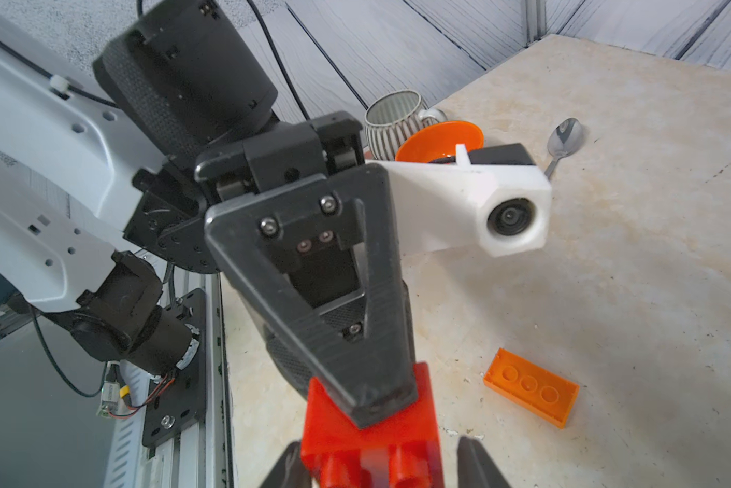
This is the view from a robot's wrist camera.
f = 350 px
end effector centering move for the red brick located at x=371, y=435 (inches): left by 0.2, up by 0.7
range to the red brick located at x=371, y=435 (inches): 3.1
